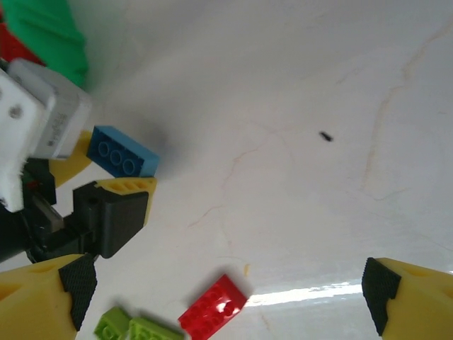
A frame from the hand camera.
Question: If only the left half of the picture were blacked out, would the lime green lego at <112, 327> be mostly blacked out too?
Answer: yes

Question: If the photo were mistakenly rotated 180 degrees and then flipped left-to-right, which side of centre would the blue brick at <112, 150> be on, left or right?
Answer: left

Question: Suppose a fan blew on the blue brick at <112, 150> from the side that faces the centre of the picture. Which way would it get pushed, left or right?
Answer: left

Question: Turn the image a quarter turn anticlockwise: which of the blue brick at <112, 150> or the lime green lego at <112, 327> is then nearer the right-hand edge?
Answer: the lime green lego

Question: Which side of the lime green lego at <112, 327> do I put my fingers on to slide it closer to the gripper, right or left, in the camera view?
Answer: left

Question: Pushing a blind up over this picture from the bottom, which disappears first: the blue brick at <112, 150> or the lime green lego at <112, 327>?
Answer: the lime green lego

